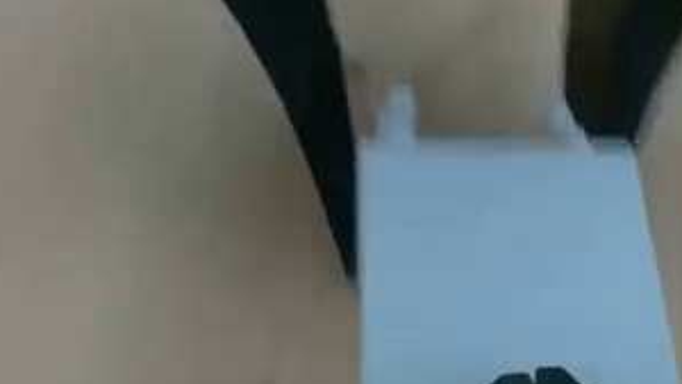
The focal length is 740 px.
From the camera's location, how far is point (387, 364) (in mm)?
107

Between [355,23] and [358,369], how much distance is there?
0.095 meters

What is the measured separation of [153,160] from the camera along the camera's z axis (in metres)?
0.184

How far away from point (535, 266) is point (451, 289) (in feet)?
0.047

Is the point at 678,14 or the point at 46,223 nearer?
the point at 678,14

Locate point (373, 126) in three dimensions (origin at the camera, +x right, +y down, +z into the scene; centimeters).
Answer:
(0.9, -1.6, 18.9)

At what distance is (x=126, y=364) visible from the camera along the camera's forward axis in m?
0.160

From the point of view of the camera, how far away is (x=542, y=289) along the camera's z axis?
112mm

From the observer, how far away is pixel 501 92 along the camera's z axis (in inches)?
7.63

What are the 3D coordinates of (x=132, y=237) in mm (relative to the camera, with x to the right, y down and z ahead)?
(-46, 11, 174)

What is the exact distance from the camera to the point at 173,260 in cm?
17.1

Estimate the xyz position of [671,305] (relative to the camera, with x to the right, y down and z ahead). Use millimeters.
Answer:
(78, 26, 163)

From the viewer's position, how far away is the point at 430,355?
107 millimetres

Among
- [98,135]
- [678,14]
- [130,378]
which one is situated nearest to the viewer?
[678,14]

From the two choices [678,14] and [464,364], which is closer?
[464,364]

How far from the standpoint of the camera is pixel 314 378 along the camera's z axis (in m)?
0.157

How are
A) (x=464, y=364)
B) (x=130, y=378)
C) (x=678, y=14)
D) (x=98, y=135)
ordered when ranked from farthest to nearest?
(x=98, y=135) > (x=130, y=378) > (x=678, y=14) > (x=464, y=364)

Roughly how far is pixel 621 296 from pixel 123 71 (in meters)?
0.137

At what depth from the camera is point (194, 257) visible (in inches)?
6.75

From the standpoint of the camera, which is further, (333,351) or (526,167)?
(333,351)

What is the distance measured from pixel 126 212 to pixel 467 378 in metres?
0.100

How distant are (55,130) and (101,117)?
11mm
